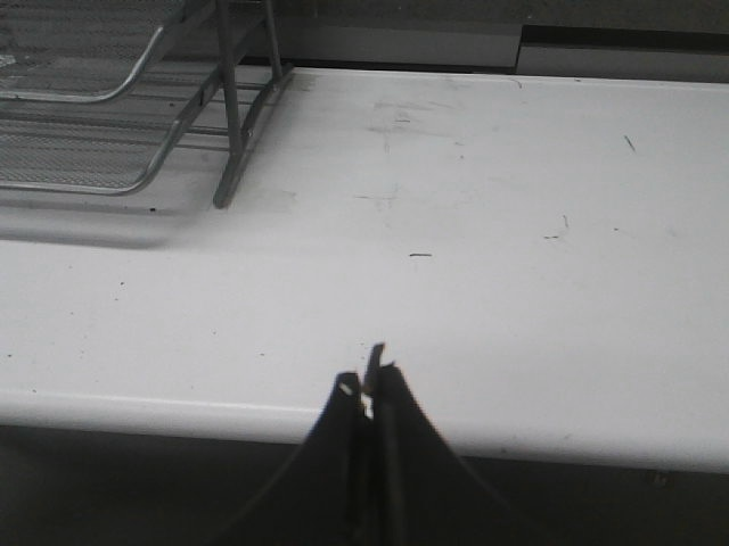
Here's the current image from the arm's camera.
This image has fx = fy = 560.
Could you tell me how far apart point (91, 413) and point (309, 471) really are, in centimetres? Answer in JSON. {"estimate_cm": 24.9}
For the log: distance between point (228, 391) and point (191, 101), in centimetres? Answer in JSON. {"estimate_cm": 21.1}
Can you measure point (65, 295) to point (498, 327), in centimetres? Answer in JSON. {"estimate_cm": 26.2}
